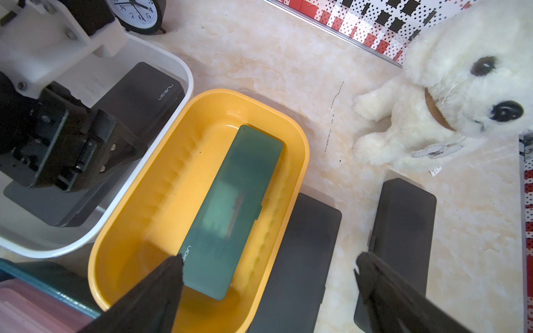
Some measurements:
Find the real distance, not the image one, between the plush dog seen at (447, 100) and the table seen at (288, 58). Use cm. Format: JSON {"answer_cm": 26.1}
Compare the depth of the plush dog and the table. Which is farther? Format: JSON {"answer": "table"}
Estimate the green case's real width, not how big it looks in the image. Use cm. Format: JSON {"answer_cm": 6.8}
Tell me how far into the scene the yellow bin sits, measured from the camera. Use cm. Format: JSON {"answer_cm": 22.7}
